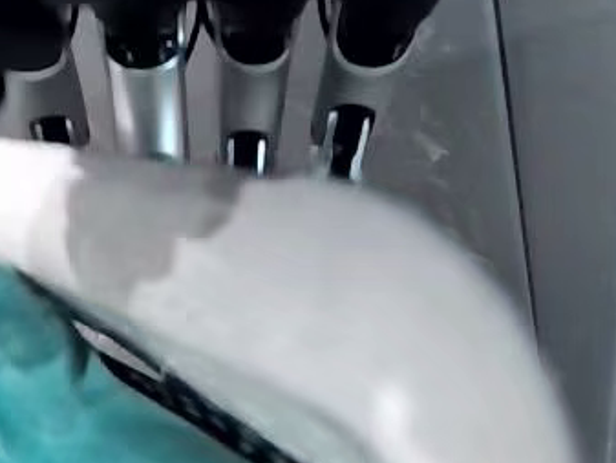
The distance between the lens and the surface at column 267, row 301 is 10.5 centimetres.
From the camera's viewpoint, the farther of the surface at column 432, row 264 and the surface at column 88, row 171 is the surface at column 88, row 171.
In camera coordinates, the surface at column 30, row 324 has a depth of 13.2 centimetres.
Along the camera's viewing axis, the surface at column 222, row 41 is 12.1 centimetres out.
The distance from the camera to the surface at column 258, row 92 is 13.1 centimetres.
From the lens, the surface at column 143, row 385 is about 12.9 centimetres away.
